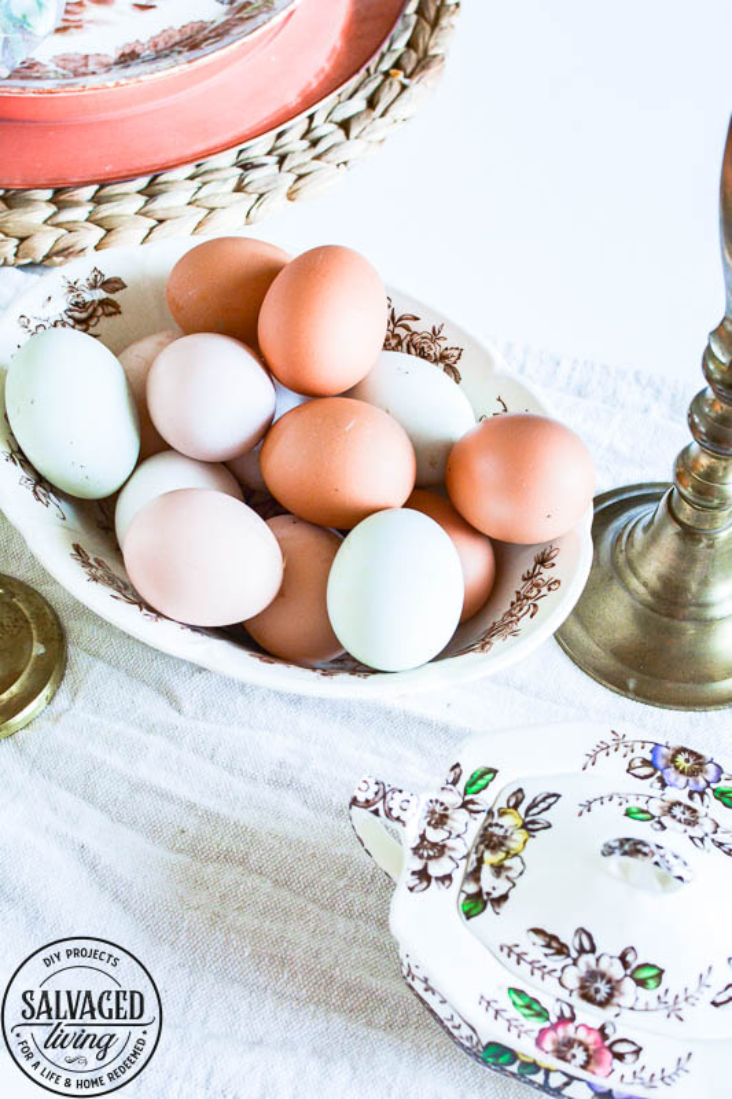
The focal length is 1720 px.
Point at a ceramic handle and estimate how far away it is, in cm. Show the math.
Pixel: (374, 816)
Edges: (374, 778), (393, 881)
Size in pixels = √((393 − 374)² + (881 − 778)²) = 105 px
Physical size ≈ 3.3 cm
Depth = focal length × physical size ÷ size in pixels = 1720 × 3.3 ÷ 105 = 54.1 cm
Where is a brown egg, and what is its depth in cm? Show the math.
Pixel: (338, 462)
Edges: (260, 458), (415, 465)
Size in pixels = √((415 − 260)² + (465 − 458)²) = 155 px
Physical size ≈ 5.6 cm
Depth = focal length × physical size ÷ size in pixels = 1720 × 5.6 ÷ 155 = 62.1 cm
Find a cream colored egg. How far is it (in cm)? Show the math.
Pixel: (202, 558)
Edges: (128, 530), (279, 585)
Size in pixels = √((279 − 128)² + (585 − 530)²) = 161 px
Physical size ≈ 5.6 cm
Depth = focal length × physical size ÷ size in pixels = 1720 × 5.6 ÷ 161 = 59.8 cm
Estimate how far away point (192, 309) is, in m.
0.667
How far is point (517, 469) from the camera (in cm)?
62.0
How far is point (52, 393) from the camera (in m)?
0.617
